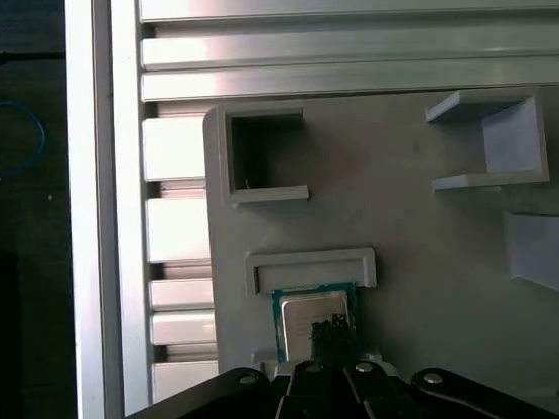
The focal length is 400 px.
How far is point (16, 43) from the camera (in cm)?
106.3
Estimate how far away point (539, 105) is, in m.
0.15
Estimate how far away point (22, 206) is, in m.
1.04
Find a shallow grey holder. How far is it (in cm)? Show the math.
Position in the image: (507, 114)
Opposite edges: (482, 90), (490, 185)
Apparent span = √((490 - 482)² + (185 - 90)²) = 95 px
Physical span ≈ 3.8 cm
Depth = focal length × physical span / apparent span = 400 × 3.8 / 95 = 16.0 cm
